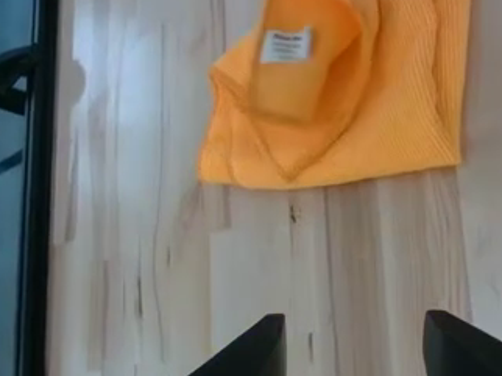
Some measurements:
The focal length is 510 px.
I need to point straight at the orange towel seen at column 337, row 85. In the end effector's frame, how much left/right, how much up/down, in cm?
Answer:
Shift 0.6 cm right and 4.5 cm up.
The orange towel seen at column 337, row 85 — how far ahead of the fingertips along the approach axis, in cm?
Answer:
The orange towel seen at column 337, row 85 is 18.1 cm ahead.
